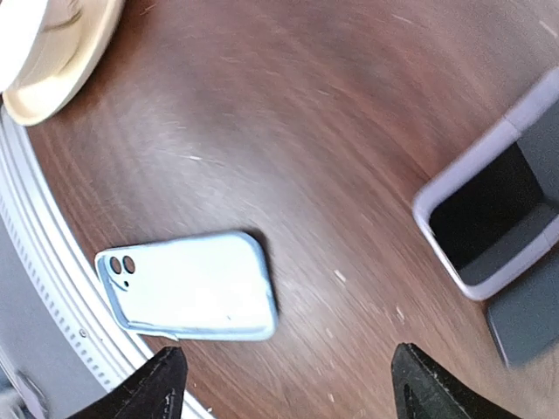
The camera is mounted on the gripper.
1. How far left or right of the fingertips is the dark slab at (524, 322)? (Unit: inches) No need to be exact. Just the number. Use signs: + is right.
6
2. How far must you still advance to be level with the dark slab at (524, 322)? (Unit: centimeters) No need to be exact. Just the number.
4
